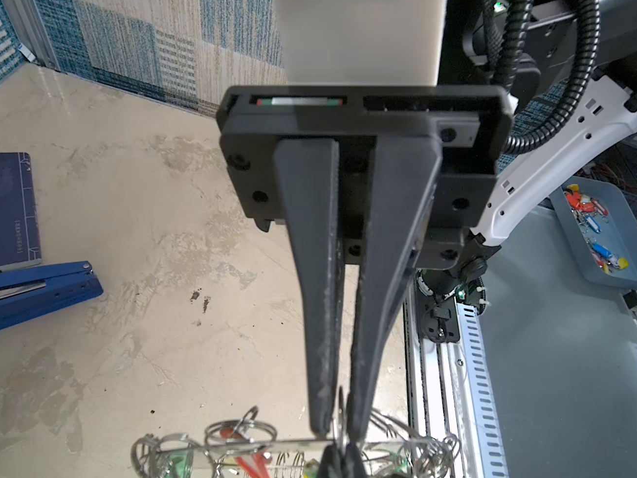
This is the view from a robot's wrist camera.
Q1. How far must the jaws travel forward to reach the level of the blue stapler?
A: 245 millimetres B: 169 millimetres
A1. A

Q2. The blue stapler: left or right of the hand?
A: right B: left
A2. B

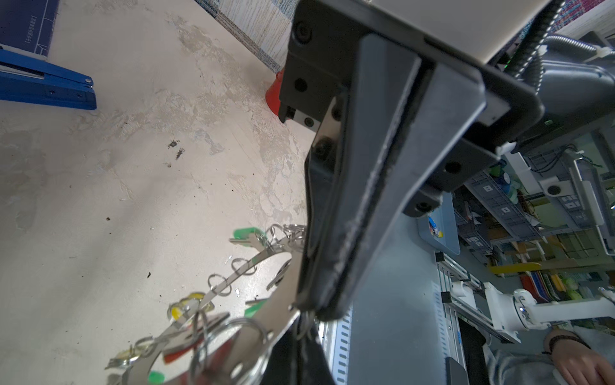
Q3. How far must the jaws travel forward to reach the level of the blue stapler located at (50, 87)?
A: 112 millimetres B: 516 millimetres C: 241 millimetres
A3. C

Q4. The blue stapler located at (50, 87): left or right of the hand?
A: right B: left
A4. B

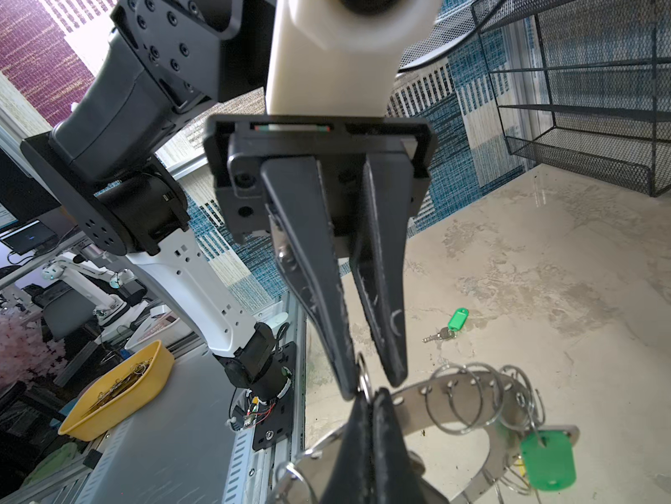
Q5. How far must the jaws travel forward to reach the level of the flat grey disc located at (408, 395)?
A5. 8 millimetres

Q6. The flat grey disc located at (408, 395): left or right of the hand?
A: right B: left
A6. A

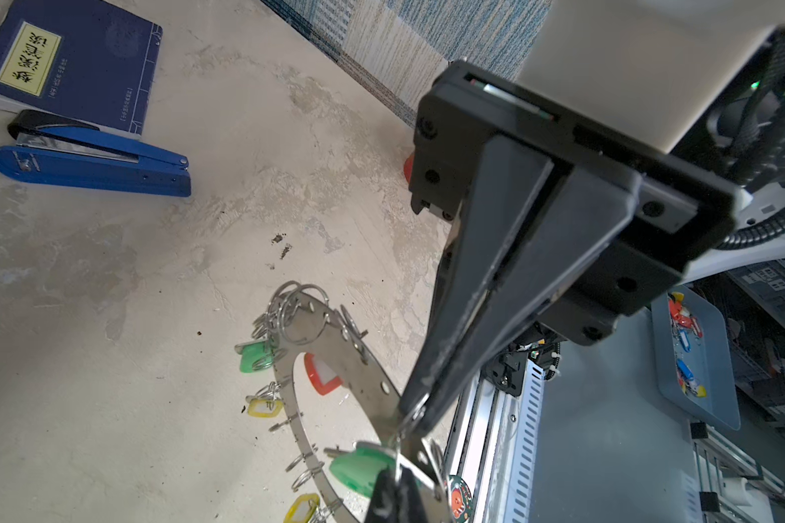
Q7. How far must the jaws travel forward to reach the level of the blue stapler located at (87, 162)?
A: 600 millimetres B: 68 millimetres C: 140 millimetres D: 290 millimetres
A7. D

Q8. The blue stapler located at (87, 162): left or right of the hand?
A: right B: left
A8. B

